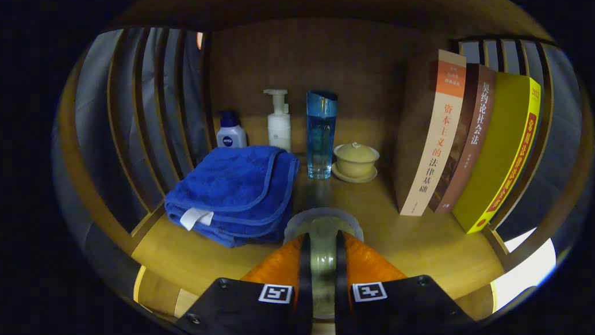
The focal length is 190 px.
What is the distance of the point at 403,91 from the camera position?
0.32 metres

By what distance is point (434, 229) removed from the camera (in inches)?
8.86

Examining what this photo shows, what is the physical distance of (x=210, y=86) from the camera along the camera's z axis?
381 millimetres

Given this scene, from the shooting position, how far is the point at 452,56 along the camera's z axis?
12.9cm

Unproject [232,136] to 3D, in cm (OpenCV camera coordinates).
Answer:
(-14.3, -7.5, 39.0)

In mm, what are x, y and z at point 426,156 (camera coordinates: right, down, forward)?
(171, -16, 208)

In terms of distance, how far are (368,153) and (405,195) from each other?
0.12 metres

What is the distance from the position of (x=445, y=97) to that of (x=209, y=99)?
0.47 metres

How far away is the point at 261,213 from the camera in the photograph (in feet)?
0.74

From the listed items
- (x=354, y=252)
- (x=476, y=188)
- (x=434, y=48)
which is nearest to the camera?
(x=354, y=252)

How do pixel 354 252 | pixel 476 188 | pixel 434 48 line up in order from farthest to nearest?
pixel 434 48
pixel 476 188
pixel 354 252

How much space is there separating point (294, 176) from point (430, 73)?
0.854 feet

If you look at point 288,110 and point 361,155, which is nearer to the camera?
point 361,155

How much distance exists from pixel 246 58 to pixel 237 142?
0.707ft

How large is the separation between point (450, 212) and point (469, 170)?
10.2 cm

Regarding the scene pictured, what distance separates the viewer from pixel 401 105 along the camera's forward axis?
0.34m

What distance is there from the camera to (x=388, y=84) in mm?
323

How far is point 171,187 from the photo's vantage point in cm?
30.4

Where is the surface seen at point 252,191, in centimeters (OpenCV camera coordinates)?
(-5.9, 3.6, 23.7)

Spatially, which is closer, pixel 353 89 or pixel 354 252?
pixel 354 252

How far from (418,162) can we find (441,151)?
40mm

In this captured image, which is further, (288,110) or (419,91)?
(288,110)

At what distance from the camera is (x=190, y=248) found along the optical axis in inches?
8.42
